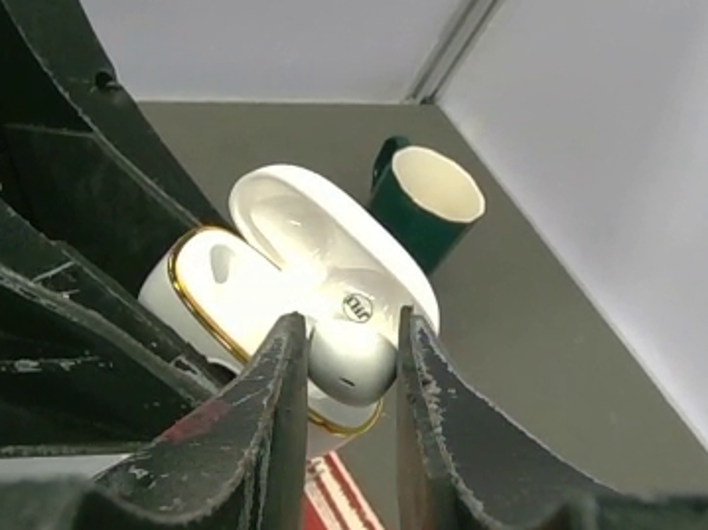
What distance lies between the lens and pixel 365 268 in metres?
0.160

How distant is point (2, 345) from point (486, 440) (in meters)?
0.113

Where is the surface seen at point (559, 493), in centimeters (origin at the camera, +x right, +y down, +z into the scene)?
(1.9, 2.1, 7.1)

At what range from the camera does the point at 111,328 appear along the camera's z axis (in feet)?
0.494

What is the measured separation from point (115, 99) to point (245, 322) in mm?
65

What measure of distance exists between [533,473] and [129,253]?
0.125 m

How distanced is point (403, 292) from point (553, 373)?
581 millimetres

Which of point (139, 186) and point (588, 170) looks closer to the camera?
point (139, 186)

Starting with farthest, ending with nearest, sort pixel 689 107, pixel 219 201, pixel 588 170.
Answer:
pixel 588 170, pixel 689 107, pixel 219 201

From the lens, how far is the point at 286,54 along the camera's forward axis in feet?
2.671

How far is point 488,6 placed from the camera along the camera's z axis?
0.888 m

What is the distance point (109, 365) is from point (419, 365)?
7.0 cm

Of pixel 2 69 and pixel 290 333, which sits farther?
pixel 2 69

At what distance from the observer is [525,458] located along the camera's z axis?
0.269 ft

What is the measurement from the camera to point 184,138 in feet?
2.266

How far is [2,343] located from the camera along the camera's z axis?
161 millimetres

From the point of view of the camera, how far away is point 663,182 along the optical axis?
0.771m

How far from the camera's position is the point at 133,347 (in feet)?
0.498

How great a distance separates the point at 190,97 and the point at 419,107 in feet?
0.924

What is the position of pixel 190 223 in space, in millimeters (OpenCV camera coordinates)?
(-36, -9, 172)

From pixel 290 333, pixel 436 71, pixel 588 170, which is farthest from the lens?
pixel 436 71

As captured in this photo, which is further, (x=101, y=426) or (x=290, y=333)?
(x=101, y=426)

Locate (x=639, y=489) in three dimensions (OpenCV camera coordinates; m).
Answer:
(0.244, 0.191, 0.659)
